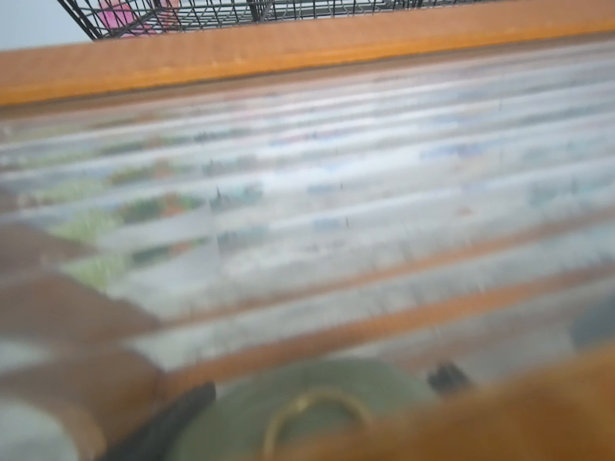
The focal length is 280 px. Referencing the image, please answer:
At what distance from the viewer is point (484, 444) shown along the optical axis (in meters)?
0.059

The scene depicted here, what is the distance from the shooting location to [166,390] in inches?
3.45

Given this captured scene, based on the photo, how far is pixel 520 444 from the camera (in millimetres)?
59

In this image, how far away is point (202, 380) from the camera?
0.291ft
